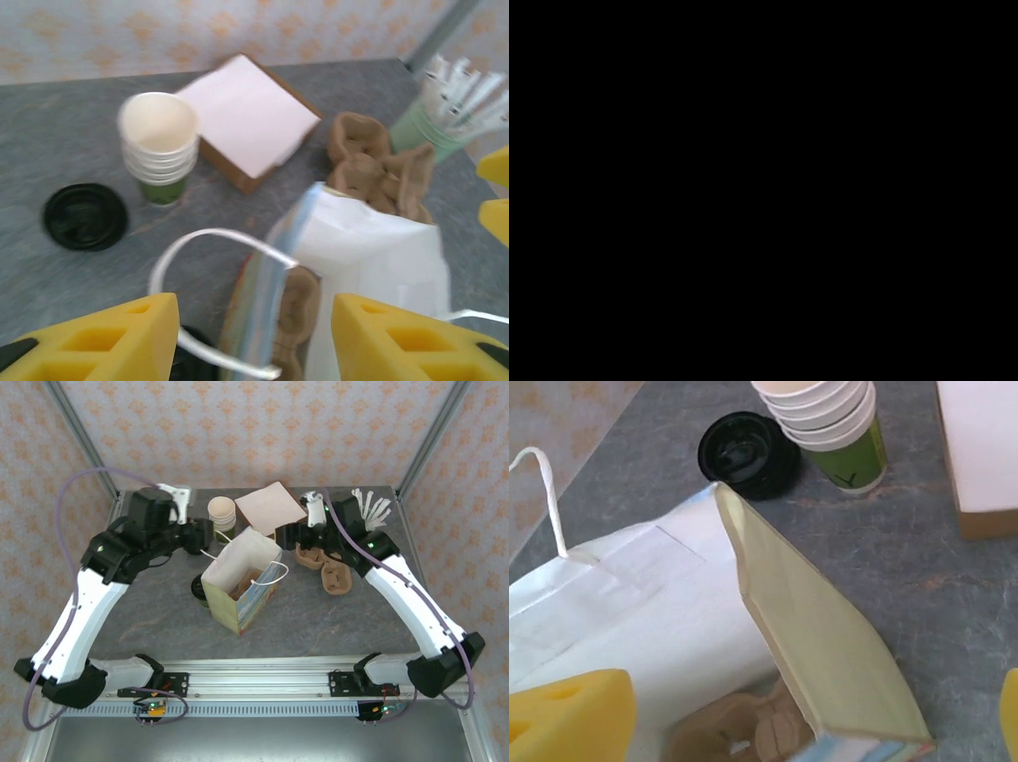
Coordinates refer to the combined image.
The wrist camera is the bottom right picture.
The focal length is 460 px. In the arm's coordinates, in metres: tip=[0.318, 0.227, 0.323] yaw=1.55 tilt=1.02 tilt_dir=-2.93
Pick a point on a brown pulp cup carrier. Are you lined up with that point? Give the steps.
Brown pulp cup carrier: at (729, 749)
Going straight down, the gripper lands at: (961, 756)
Offset right in the picture ≈ -0.195 m
Offset up in the picture ≈ 0.009 m
Picture right, in the arm's axes = (cos(yaw), sin(yaw)) = (cos(1.55), sin(1.55)) = (0.021, 1.000)
Picture up, in the arm's axes = (-sin(yaw), cos(yaw)) = (-1.000, 0.021)
Move = offset right · picture right + offset up · picture up = -0.195 · (0.021, 1.000) + 0.009 · (-1.000, 0.021) = (-0.013, -0.195) m
Goal = tip + move = (0.318, 0.227) + (-0.013, -0.195) = (0.305, 0.032) m
Distance to move = √((-0.013)² + (-0.195)²) = 0.195 m
Lined up (within 0.02 m)? 0.195 ≥ 0.02, so no
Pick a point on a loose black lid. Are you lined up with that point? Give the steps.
Loose black lid: at (746, 455)
Going straight down, the gripper lands at: (961, 756)
Offset right in the picture ≈ -0.176 m
Offset up in the picture ≈ 0.296 m
Picture right, in the arm's axes = (cos(yaw), sin(yaw)) = (cos(1.55), sin(1.55)) = (0.021, 1.000)
Picture up, in the arm's axes = (-sin(yaw), cos(yaw)) = (-1.000, 0.021)
Move = offset right · picture right + offset up · picture up = -0.176 · (0.021, 1.000) + 0.296 · (-1.000, 0.021) = (-0.300, -0.170) m
Goal = tip + move = (0.318, 0.227) + (-0.300, -0.170) = (0.018, 0.057) m
Distance to move = √((-0.300)² + (-0.170)²) = 0.345 m
Lined up (within 0.02 m)? 0.345 ≥ 0.02, so no
